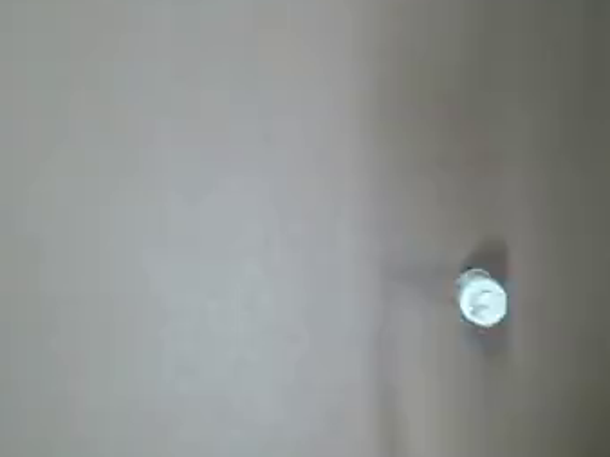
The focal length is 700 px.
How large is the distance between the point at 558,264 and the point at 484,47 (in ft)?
0.579

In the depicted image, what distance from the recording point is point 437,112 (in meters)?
0.527

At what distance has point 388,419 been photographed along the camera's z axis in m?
0.570

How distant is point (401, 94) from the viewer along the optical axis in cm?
52.7

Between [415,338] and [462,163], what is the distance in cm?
14.4

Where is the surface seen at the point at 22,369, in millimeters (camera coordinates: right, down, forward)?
(-228, 115, 587)

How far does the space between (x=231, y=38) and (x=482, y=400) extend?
13.58 inches

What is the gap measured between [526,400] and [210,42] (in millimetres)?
375

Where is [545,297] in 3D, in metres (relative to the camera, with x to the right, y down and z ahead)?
(0.193, 0.055, 0.542)

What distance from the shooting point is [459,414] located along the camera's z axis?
0.565 meters

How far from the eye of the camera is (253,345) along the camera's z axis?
1.865 ft

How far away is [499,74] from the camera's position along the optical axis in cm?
51.8

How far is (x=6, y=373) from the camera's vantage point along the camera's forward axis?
1.929ft

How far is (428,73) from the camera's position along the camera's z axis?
0.523 metres

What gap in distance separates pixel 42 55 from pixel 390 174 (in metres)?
0.271

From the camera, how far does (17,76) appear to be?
548 millimetres

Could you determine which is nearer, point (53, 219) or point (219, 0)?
point (219, 0)

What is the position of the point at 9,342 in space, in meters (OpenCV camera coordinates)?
(-0.236, 0.092, 0.584)

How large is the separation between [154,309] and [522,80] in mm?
336

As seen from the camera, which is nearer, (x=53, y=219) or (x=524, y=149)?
(x=524, y=149)
